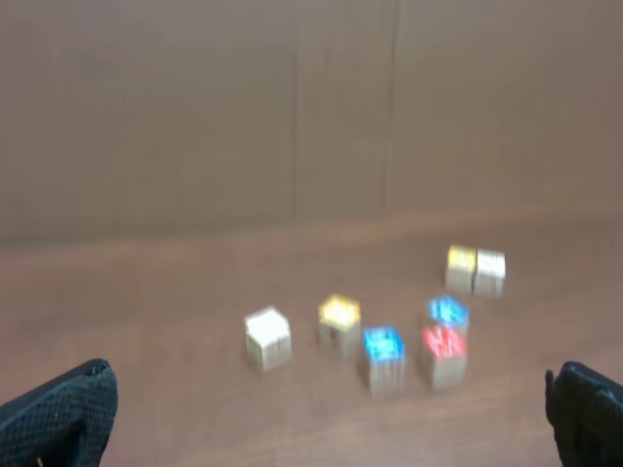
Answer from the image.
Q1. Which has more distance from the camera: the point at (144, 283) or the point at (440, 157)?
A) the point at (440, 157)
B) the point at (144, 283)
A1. A)

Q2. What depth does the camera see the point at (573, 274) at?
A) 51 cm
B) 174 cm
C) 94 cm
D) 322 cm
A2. A)

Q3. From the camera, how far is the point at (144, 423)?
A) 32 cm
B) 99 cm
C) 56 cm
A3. A)

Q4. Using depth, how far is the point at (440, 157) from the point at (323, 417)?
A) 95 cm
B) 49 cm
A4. B)

